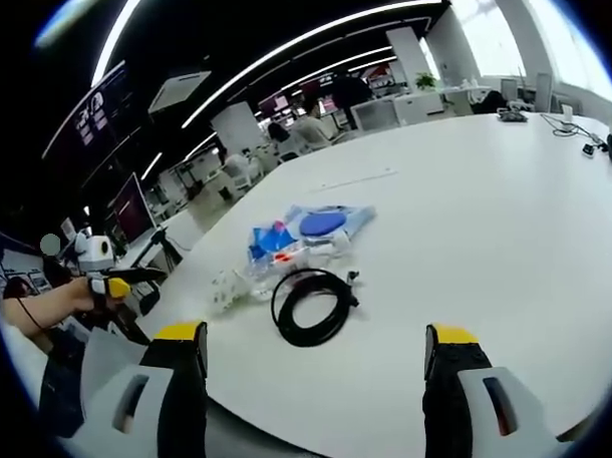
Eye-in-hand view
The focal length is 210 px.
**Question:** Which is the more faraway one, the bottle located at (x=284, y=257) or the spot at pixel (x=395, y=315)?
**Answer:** the bottle located at (x=284, y=257)

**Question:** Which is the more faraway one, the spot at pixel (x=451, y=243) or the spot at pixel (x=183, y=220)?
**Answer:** the spot at pixel (x=183, y=220)

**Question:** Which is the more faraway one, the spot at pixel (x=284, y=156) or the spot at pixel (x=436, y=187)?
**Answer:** the spot at pixel (x=284, y=156)

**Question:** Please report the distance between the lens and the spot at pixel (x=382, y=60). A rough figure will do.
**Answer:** about 4.16 m

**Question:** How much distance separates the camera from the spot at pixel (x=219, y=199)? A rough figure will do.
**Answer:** about 5.18 m

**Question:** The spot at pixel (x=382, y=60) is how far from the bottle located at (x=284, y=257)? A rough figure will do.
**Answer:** about 6.42 m

